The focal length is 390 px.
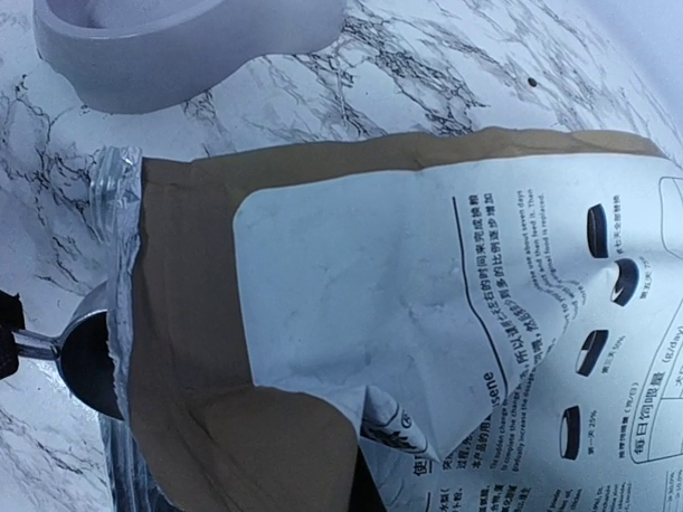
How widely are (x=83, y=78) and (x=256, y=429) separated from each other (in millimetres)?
205

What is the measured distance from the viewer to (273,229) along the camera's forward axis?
0.324 feet

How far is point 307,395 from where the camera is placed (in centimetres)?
7.9

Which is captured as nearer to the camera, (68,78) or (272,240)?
(272,240)

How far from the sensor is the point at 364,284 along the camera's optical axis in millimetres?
99

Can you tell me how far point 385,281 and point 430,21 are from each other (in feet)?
0.862

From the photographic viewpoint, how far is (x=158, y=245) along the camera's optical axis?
0.089 m

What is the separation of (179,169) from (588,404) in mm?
138

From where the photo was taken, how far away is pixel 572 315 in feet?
0.307

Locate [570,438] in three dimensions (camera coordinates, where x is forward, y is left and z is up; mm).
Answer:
(95, -71, -56)

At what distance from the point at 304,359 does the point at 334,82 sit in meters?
0.196

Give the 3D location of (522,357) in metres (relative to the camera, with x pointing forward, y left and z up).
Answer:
(0.087, -0.045, -0.025)

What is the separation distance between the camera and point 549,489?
0.317 ft

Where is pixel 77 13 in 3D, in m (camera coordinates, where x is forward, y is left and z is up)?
(0.174, 0.170, 0.157)

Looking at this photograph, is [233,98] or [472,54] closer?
[233,98]

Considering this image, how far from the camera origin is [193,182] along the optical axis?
0.098 metres

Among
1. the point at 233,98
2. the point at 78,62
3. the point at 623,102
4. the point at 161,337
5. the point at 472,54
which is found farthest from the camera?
the point at 623,102

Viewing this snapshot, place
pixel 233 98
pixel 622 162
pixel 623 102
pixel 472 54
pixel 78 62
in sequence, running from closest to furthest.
pixel 622 162
pixel 78 62
pixel 233 98
pixel 472 54
pixel 623 102

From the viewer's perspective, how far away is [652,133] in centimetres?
33.9

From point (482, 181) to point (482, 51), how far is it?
23.7cm

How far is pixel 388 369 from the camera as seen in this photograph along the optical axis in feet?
0.304

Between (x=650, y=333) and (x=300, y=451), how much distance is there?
0.351 ft

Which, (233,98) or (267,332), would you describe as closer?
(267,332)
